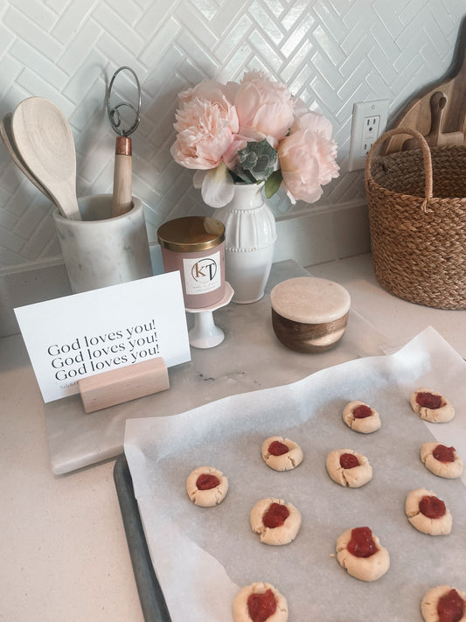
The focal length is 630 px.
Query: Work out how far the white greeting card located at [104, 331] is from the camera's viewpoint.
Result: About 73 cm from the camera.
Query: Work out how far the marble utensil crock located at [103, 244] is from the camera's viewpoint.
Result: About 75 cm from the camera.
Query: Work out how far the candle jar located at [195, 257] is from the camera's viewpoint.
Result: About 76 cm from the camera.
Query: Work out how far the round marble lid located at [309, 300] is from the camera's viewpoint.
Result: About 80 cm from the camera.
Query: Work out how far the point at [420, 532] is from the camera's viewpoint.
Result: About 64 cm from the camera.
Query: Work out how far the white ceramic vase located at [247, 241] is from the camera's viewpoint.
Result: About 86 cm from the camera.
